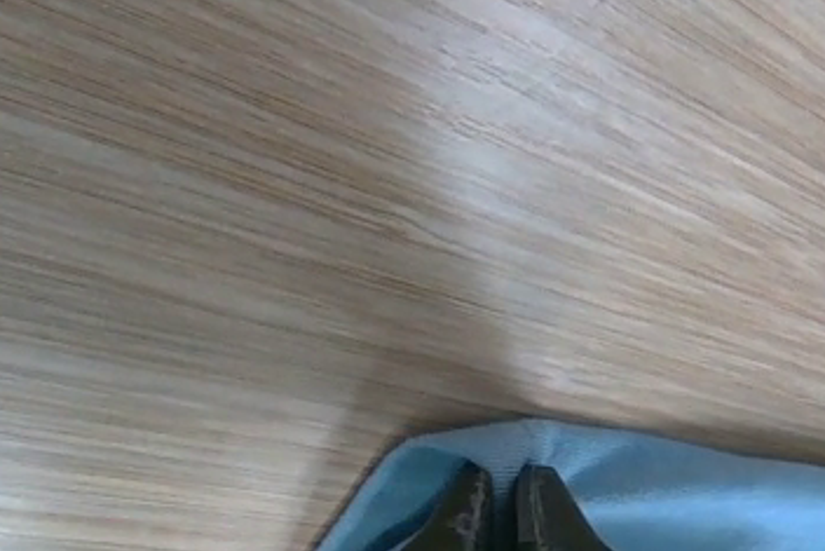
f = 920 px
the cloth at (727, 531) side relative to gripper (left/right): right
